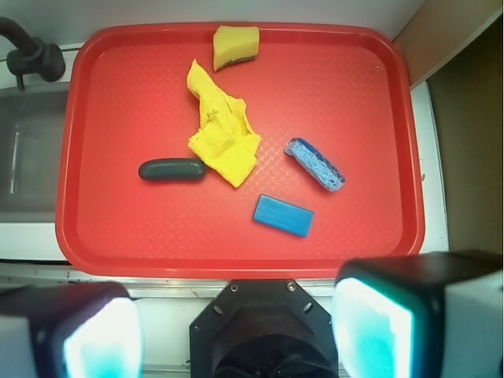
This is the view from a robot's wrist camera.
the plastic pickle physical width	2.5 cm.
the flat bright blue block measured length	6.3 cm.
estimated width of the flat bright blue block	3.0 cm.
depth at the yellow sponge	29.4 cm.
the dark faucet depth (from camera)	25.9 cm.
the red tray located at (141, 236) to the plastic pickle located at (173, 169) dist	8.3 cm.
